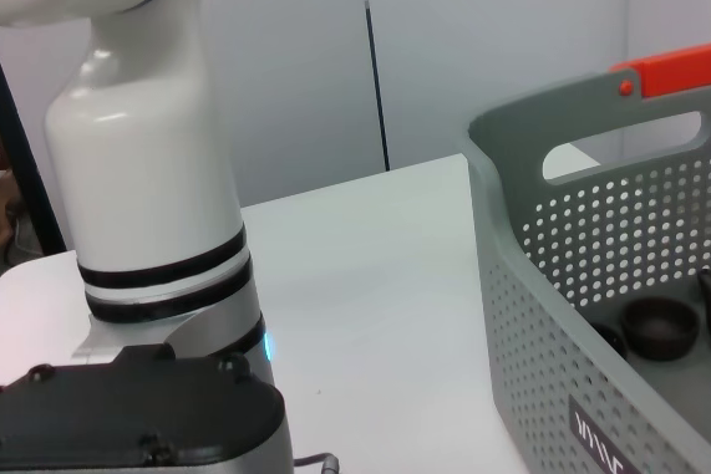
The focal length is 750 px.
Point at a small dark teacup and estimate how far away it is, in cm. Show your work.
Position in the image: (656, 325)
Edges: (659, 296), (659, 361)
Size in the image = 361 − 296 = 65 px
True size ≈ 4.4 cm
Depth = focal length × true size / size in the image = 750 × 4.4 / 65 = 50.8 cm
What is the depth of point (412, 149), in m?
0.927
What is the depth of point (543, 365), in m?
0.359
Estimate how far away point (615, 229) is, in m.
0.492
